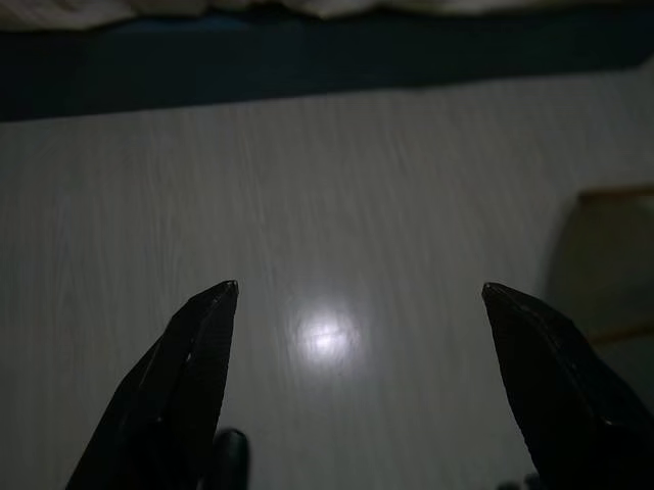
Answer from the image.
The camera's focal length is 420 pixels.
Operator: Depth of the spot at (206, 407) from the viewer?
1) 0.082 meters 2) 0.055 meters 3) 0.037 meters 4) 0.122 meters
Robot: 1) 0.082 meters
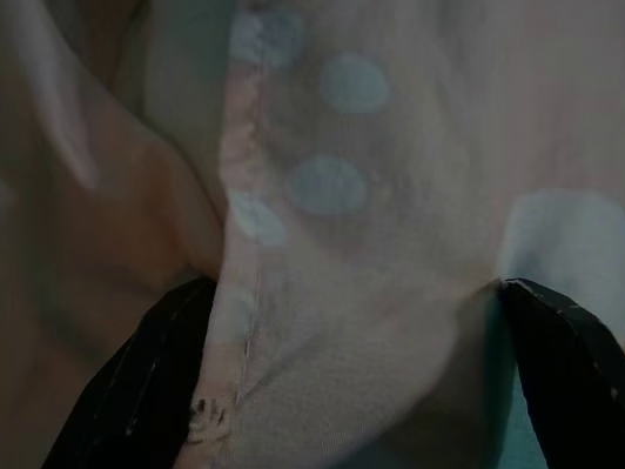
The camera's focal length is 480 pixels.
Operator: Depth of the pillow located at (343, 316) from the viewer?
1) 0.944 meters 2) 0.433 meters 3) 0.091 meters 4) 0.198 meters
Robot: 3) 0.091 meters
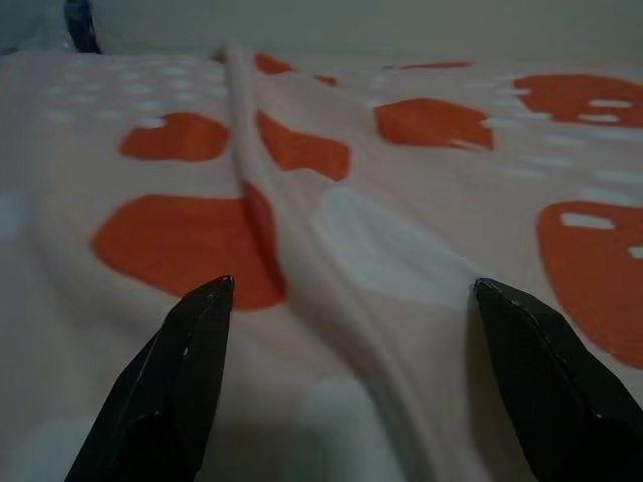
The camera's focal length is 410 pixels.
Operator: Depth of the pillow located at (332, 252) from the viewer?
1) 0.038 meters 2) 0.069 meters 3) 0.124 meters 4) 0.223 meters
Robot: 3) 0.124 meters
